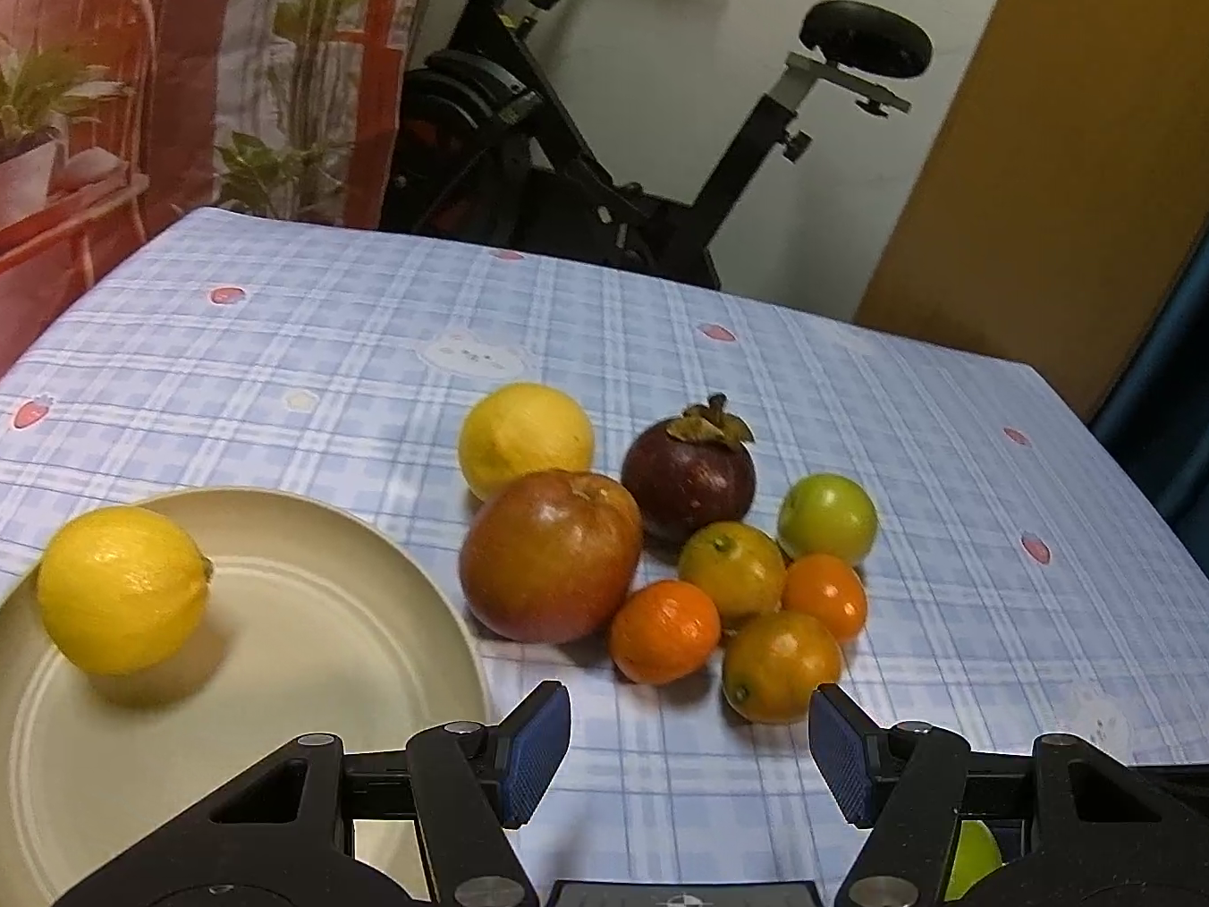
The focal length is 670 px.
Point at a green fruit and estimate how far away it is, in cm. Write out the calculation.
Pixel: (830, 517)
Opposite edges: (779, 512), (877, 523)
Apparent size = √((877 − 779)² + (523 − 512)²) = 99 px
True size ≈ 4.5 cm
Distance from the camera = focal length × true size ÷ apparent size = 670 × 4.5 ÷ 99 = 30.5 cm
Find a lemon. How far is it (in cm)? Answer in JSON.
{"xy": [521, 428], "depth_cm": 24.5}
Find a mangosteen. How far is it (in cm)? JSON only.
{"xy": [686, 472], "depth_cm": 26.5}
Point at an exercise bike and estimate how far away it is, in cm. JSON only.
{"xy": [477, 113], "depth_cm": 95.8}
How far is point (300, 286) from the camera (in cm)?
36.7
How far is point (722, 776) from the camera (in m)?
0.223
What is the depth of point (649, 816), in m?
0.205
